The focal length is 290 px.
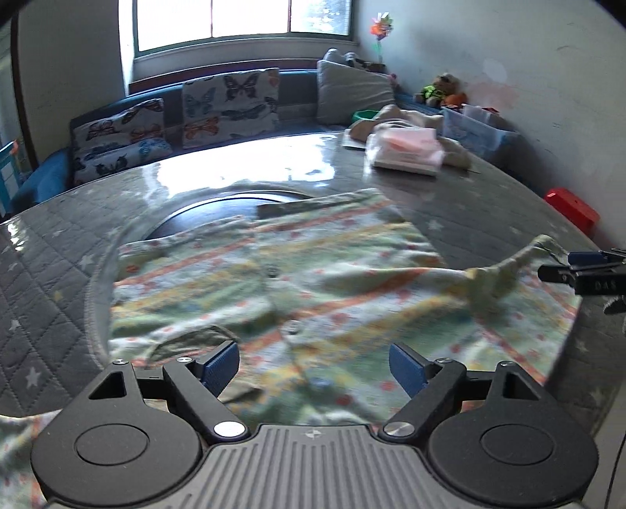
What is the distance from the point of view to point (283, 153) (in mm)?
510

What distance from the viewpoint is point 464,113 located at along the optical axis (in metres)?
1.361

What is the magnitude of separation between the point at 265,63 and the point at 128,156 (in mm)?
1329

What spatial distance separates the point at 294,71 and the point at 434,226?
1887mm

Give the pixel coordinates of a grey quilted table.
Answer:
(51, 282)

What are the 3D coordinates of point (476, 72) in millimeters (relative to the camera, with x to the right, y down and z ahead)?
(1070, -1342, 1348)

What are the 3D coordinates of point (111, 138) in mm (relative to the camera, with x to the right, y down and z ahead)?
(-1186, -796, 1244)

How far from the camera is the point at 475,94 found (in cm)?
144.3

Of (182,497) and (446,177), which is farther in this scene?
(446,177)

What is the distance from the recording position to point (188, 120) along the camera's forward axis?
1458mm

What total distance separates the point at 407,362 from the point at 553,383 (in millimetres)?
201

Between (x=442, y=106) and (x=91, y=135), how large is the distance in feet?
7.388

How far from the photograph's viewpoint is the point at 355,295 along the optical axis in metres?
0.256

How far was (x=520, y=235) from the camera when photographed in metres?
0.353

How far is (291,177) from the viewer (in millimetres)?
433

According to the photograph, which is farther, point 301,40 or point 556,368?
point 301,40

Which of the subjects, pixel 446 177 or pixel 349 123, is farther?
pixel 349 123

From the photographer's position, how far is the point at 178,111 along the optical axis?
1.439 meters
